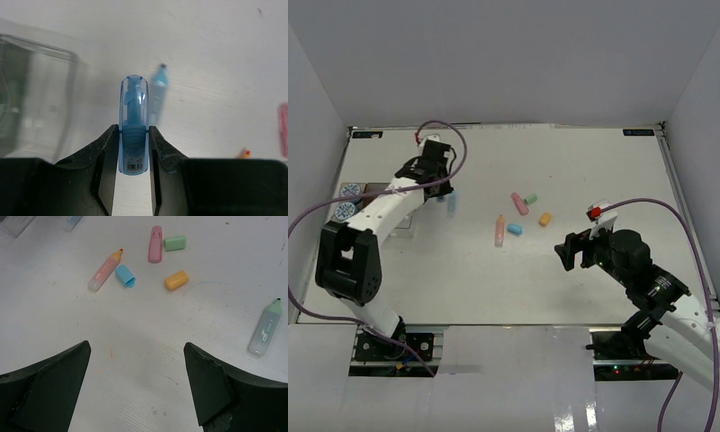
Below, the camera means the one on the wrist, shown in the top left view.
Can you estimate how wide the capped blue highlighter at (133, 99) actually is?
Approximately 24mm.
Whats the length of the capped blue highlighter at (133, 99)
It's 83mm long.
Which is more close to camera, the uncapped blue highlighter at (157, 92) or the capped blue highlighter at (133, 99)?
That's the capped blue highlighter.
